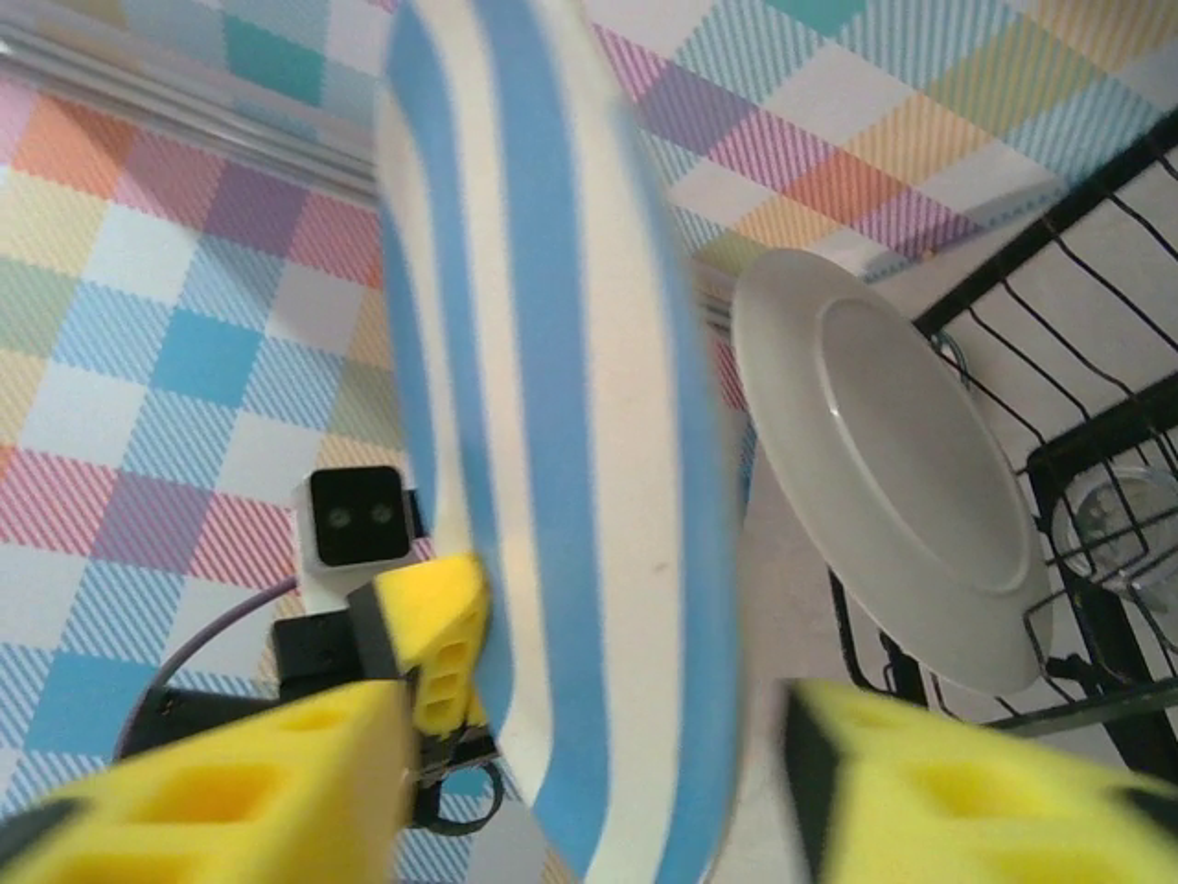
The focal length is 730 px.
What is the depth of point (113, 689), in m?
0.68
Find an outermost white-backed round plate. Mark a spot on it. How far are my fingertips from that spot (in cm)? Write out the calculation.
Where the fingertips would meet: at (592, 717), depth ~ 9.3 cm
Outermost white-backed round plate: at (889, 465), depth ~ 25.8 cm
Forward = object depth - fingertip depth = 25.8 - 9.3 = 16.5 cm
Right of the fingertips ~ 10.9 cm
Down from the fingertips ~ -2.8 cm
Straight-line distance = sqrt(forward**2 + right**2 + down**2) = sqrt(16.5**2 + 10.9**2 + (-2.8)**2) = 20.0 cm
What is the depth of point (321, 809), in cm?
6.3
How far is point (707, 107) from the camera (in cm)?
62.4
